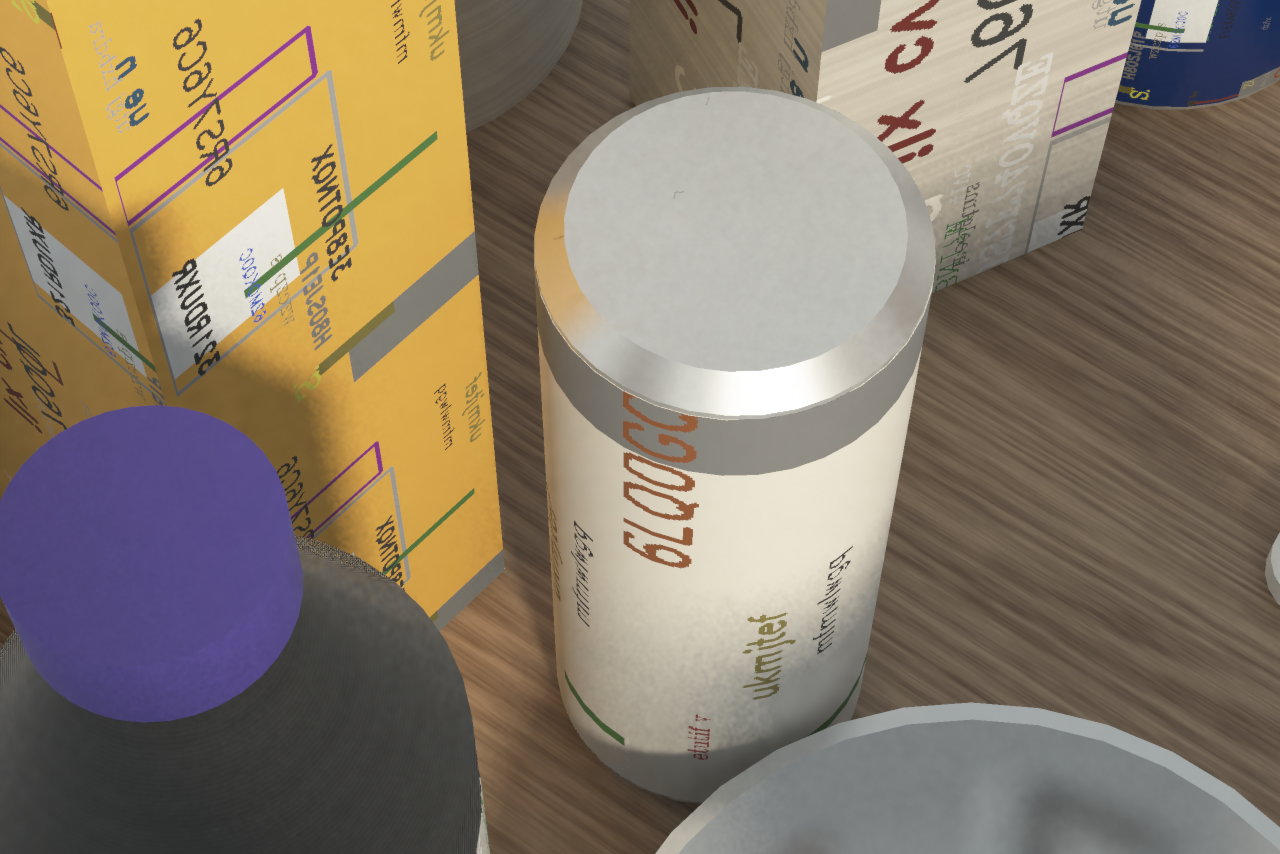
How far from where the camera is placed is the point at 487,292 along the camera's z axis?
0.491m

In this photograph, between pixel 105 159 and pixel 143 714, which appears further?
pixel 105 159

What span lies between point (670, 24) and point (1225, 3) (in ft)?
0.345

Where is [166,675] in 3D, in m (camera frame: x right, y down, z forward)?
(-0.047, 0.025, 0.253)

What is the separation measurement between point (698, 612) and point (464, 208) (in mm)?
67

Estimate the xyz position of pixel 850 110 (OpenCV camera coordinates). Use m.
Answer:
(0.035, -0.053, 0.425)

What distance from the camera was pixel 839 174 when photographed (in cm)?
33.9

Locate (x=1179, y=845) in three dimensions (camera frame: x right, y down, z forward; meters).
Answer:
(0.086, 0.067, 0.411)

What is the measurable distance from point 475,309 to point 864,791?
0.102 m

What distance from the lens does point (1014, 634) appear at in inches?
17.87

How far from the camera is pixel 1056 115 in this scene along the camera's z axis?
0.458 m

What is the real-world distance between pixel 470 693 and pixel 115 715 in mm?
189

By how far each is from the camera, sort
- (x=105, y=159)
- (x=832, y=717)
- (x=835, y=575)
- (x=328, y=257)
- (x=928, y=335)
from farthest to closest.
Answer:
1. (x=928, y=335)
2. (x=832, y=717)
3. (x=835, y=575)
4. (x=328, y=257)
5. (x=105, y=159)

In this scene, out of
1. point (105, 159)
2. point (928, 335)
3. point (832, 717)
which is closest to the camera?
point (105, 159)

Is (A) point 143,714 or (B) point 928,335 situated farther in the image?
(B) point 928,335

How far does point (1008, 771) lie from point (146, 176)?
0.613 ft

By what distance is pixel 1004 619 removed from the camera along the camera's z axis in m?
0.455

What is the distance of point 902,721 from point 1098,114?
0.407 feet

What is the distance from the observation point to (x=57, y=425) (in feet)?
1.250

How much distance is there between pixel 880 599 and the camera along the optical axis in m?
0.457

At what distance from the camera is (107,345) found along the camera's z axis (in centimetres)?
33.3

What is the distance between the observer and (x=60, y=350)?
0.352 metres

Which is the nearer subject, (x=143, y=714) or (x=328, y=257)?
(x=143, y=714)
